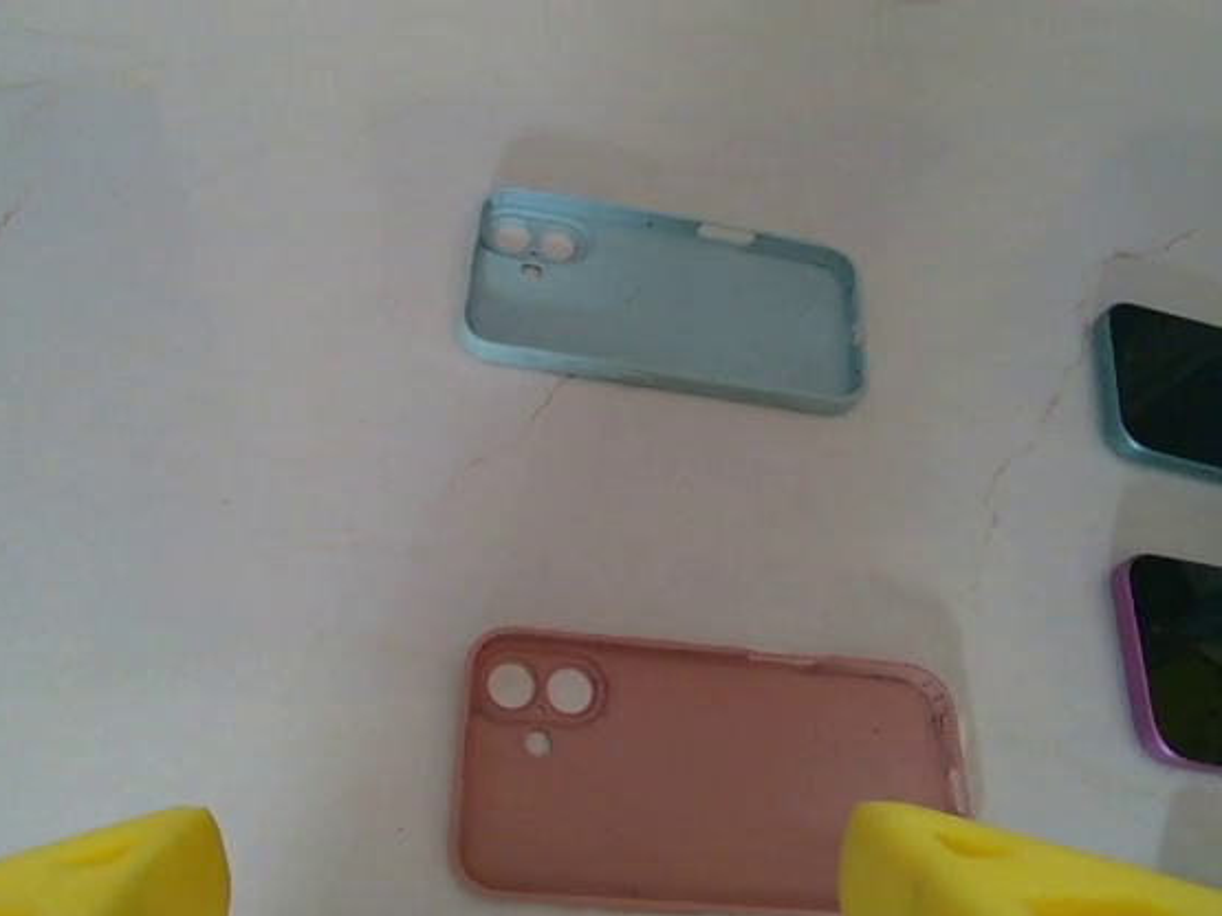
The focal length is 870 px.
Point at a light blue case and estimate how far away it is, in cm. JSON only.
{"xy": [661, 302], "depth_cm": 32.4}
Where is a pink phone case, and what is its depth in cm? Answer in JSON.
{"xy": [705, 771], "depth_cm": 25.1}
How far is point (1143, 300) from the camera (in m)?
0.358
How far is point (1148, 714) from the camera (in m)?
0.270
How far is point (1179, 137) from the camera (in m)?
0.407
